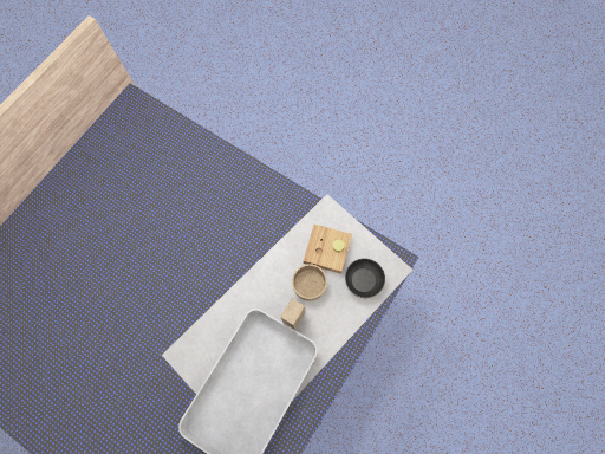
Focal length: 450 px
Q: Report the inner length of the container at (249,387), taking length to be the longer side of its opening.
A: 30 cm
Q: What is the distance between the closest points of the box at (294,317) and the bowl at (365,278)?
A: 11 cm
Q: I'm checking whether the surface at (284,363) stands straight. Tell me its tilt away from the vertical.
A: 90°
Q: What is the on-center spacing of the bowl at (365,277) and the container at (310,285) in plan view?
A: 13 cm
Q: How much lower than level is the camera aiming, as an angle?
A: 72°
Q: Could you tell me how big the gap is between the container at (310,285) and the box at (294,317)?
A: 2 cm
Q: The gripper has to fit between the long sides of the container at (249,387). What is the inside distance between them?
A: 18 cm
